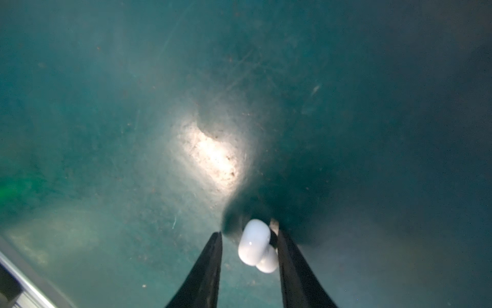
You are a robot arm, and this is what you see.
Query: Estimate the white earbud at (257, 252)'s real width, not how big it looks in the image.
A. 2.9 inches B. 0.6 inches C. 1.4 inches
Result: B
